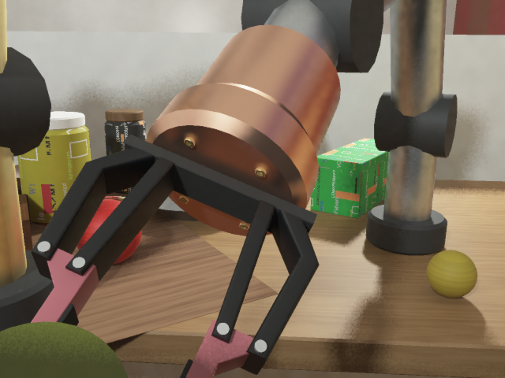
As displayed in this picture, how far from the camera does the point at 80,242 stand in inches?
18.54

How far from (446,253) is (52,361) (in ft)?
1.27

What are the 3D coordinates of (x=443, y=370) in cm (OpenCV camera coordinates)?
(14.7, 14.0, 37.2)

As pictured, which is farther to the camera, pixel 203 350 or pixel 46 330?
pixel 203 350

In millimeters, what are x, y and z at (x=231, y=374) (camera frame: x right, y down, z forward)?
(-51, 456, 1182)

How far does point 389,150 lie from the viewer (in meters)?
0.54

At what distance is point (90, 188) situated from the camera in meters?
0.20

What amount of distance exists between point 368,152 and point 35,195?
18.03 inches

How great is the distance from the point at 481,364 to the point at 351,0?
28.6 cm

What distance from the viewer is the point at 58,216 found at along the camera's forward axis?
193 mm

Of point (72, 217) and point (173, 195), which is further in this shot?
point (173, 195)

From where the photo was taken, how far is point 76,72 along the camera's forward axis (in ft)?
3.32

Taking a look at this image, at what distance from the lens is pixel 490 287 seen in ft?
1.51

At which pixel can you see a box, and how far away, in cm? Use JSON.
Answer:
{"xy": [350, 179], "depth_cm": 64.5}

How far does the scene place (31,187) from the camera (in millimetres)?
595

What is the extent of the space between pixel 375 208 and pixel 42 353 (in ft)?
1.66

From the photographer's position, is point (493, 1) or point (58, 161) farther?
point (493, 1)

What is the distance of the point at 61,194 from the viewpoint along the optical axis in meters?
0.60
